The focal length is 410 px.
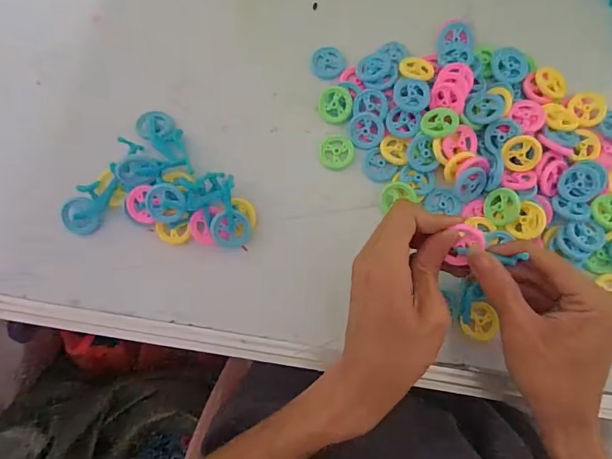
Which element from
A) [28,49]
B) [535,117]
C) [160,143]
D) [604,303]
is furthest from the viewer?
[28,49]

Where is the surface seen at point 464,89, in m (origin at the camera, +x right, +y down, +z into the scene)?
(0.127, -0.111, 0.316)

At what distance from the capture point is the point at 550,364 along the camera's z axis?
8.95 inches

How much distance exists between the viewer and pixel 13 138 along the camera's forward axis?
14.66 inches

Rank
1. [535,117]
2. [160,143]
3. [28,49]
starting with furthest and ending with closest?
[28,49], [160,143], [535,117]

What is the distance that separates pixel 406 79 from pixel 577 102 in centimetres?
14.7

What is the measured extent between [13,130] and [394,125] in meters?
0.324

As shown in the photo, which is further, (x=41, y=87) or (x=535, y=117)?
(x=41, y=87)

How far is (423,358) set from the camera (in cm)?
23.3

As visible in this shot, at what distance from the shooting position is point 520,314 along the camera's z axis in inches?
9.17

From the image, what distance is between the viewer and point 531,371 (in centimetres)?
23.2

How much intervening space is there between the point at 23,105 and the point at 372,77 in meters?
0.300

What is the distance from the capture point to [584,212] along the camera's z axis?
0.995 ft

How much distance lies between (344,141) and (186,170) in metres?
0.129

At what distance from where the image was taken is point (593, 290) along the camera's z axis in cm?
22.5

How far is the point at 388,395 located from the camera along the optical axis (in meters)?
0.234

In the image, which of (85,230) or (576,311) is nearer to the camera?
(576,311)

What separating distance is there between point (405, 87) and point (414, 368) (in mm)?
221

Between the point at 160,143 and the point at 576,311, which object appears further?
the point at 160,143

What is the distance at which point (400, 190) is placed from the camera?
1.079ft

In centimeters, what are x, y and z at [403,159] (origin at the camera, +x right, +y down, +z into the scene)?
(8.1, -5.8, 33.2)

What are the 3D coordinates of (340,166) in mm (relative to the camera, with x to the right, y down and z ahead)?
(30, -53, 343)

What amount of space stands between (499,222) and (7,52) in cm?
44.3
